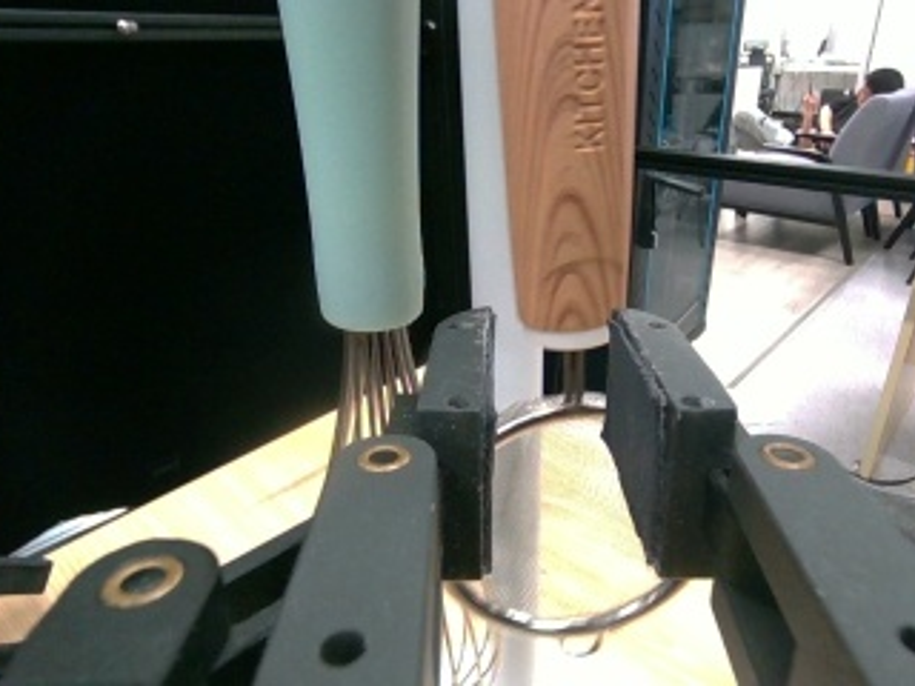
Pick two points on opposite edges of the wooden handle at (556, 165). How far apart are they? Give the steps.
True size ≈ 2.3 cm
Edges: (507, 165), (633, 165)
Size in the image = 633 − 507 = 126 px
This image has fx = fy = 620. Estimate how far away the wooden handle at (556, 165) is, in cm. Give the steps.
Depth = focal length × true size / size in the image = 620 × 2.3 / 126 = 11.3 cm
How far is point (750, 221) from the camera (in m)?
3.627
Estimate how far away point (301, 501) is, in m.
0.514
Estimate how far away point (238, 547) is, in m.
0.468
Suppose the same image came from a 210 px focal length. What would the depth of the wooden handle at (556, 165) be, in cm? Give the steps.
Depth = focal length × true size / size in the image = 210 × 2.3 / 126 = 3.8 cm
